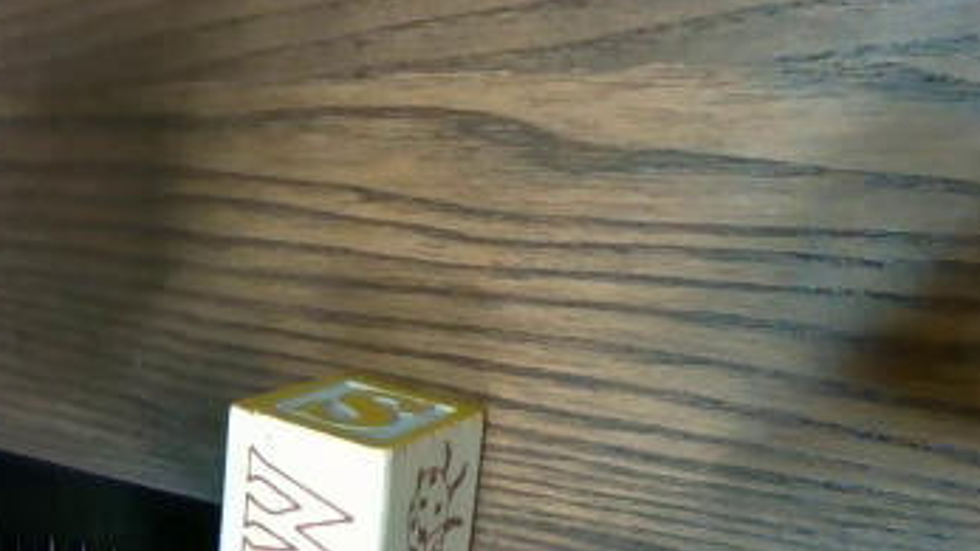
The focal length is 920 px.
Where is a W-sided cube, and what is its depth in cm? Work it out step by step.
Position in the image: (351, 476)
Edges: (224, 495), (469, 521)
Span in the image = sqrt((469 - 224)^2 + (521 - 495)^2) = 246 px
Physical span: about 3.8 cm
Distance = focal length * physical span / span in the image = 920 * 3.8 / 246 = 14.2 cm
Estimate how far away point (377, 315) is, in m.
0.16
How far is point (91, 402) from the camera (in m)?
0.20
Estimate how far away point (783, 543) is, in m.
0.14
